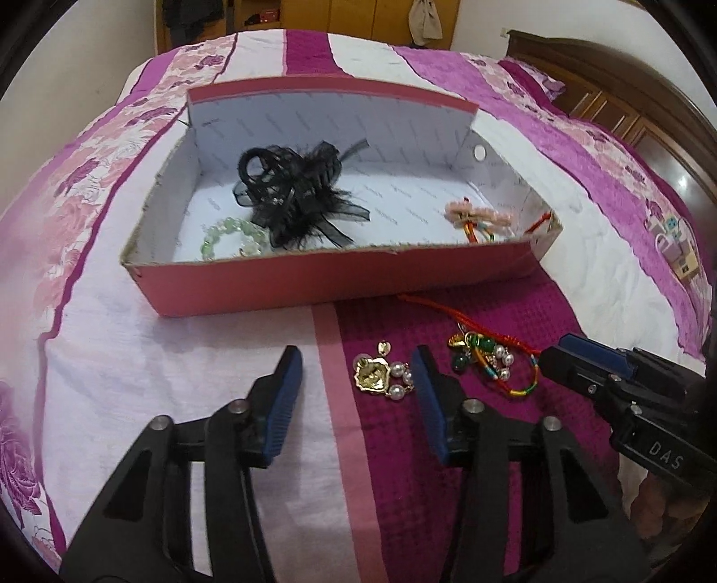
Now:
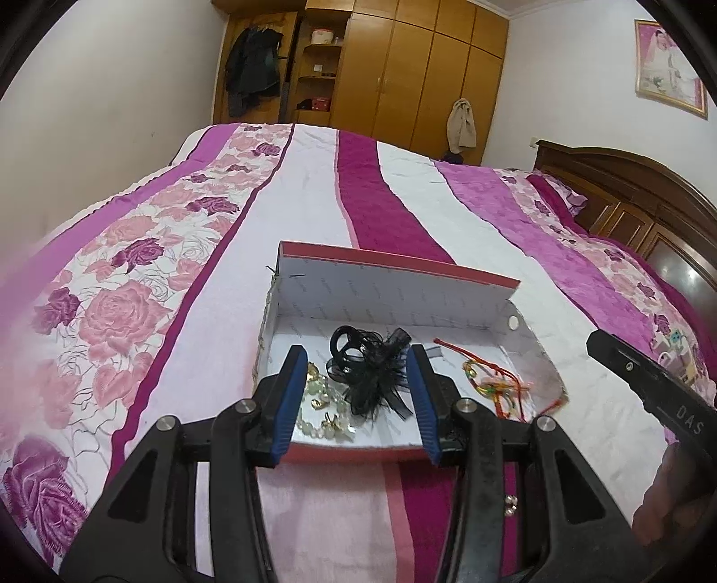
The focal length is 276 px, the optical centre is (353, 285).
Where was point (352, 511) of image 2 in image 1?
hidden
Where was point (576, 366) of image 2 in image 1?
[567, 215]
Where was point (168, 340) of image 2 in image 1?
[94, 230]
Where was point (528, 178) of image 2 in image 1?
[499, 63]
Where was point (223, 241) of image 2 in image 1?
[157, 135]
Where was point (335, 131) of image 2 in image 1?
[282, 31]
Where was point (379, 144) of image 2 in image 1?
[331, 35]
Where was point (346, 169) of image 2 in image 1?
[295, 61]
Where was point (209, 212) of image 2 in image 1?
[146, 120]
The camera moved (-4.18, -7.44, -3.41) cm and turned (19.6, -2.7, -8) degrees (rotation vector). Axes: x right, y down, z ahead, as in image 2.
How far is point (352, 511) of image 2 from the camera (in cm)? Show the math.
Match in image 1: hidden, so can't triangulate
Estimated depth ≈ 13.8 cm
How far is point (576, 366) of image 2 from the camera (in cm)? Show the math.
Match in image 1: (567, 215)
Lens distortion: too large to triangulate
Estimated depth ≈ 28.3 cm
